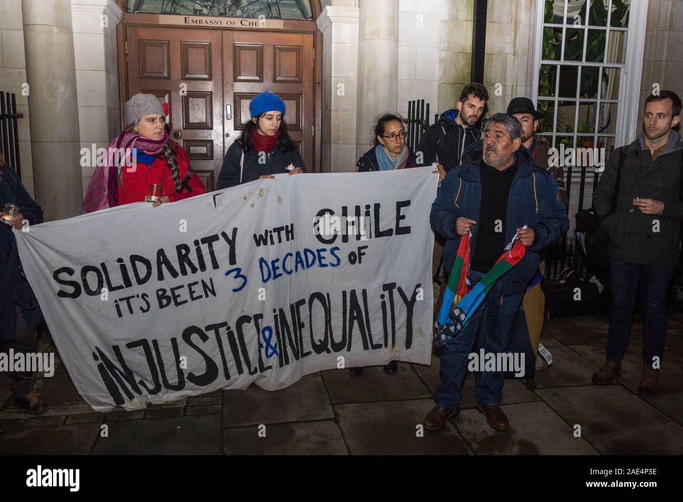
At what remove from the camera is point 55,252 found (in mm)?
3529

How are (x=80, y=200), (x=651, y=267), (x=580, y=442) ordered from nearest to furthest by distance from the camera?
(x=580, y=442) → (x=651, y=267) → (x=80, y=200)

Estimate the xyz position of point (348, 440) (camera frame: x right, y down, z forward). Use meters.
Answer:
(0.04, 1.17, 3.47)

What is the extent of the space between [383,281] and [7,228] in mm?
2616

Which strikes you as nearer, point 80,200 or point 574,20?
point 80,200

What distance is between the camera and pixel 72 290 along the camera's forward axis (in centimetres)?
357

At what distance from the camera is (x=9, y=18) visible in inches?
256

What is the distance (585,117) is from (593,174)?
0.92m

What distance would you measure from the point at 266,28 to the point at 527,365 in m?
5.52

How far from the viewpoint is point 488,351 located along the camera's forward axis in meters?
3.68

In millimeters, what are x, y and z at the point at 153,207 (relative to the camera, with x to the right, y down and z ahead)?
(-1218, -281, 3664)

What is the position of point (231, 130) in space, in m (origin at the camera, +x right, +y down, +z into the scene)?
(-1.48, -1.63, 7.62)

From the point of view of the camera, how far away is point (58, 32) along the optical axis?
6059 millimetres

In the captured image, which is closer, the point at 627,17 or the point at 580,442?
the point at 580,442

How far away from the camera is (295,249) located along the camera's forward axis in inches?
160

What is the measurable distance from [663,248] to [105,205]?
12.9 feet

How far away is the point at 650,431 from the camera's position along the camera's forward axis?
12.0 feet

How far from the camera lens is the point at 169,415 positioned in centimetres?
376

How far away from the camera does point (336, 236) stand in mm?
4164

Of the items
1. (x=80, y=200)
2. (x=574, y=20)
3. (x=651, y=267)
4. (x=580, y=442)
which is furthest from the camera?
(x=574, y=20)

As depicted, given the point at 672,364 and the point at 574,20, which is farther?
the point at 574,20

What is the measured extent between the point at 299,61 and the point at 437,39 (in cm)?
189

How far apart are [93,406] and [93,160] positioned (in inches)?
151
